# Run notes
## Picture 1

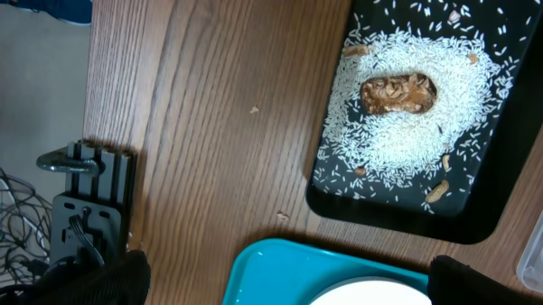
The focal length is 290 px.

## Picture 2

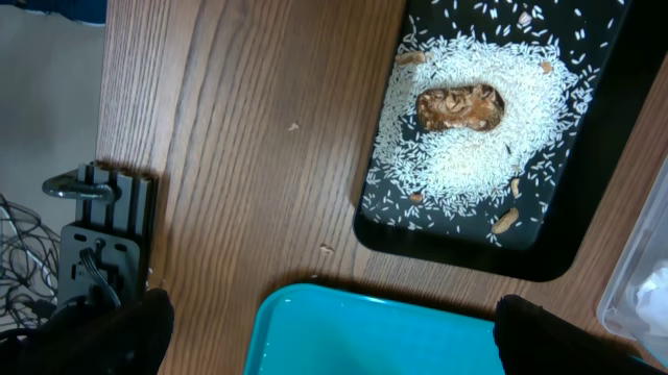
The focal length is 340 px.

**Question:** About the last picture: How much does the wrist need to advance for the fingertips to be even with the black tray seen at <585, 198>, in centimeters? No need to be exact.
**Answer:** 18

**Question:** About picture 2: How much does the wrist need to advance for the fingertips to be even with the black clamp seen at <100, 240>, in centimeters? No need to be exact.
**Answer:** 17

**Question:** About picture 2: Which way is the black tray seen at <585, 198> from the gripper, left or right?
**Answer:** right

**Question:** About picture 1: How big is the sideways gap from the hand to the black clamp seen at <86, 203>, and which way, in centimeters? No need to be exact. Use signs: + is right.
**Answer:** -20

